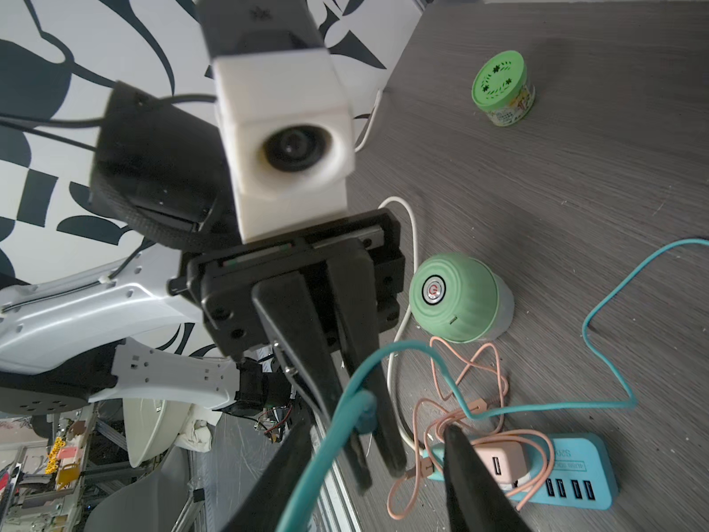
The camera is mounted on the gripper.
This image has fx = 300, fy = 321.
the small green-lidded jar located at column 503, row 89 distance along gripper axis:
35.7 centimeters.
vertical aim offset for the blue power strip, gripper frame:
17.7 centimeters down.
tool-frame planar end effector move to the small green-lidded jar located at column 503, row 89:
13.7 centimeters to the right, 10.8 centimeters up.
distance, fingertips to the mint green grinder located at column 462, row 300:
19.8 centimeters.
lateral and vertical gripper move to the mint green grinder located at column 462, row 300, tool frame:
6.7 centimeters to the right, 6.2 centimeters down.
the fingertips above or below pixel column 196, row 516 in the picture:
Above.
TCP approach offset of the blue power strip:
8.8 centimeters.
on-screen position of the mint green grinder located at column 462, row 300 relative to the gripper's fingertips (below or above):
Above.
